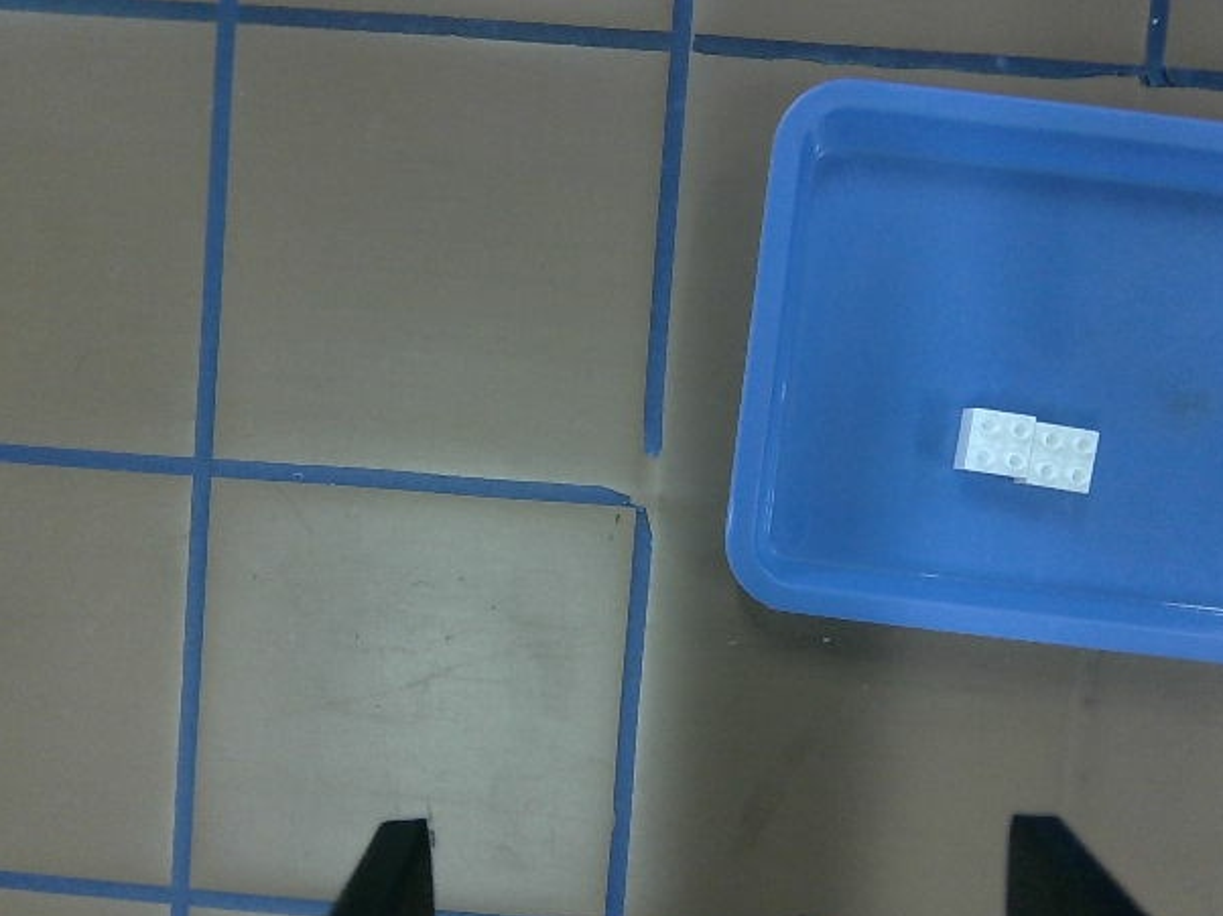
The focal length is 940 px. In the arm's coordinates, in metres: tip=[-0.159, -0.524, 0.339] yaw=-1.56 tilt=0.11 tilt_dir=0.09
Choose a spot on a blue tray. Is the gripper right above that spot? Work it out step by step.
Blue tray: pixel (1081, 267)
Going straight down, the gripper lands at: (685, 593)
Error right in the picture: about 0.210 m
Error up in the picture: about 0.170 m
Picture right, in the arm's axes = (cos(yaw), sin(yaw)) = (cos(-1.56), sin(-1.56)) = (0.011, -1.000)
Picture up, in the arm's axes = (-sin(yaw), cos(yaw)) = (1.000, 0.011)
Move = error right * picture right + error up * picture up = 0.210 * (0.011, -1.000) + 0.170 * (1.000, 0.011) = (0.172, -0.208) m
Target = tip + move = (-0.159, -0.524) + (0.172, -0.208) = (0.013, -0.732) m
Distance to move = sqrt(0.172^2 + (-0.208)^2) = 0.270 m
Lined up (within 0.02 m)? 0.270 >= 0.02, so no
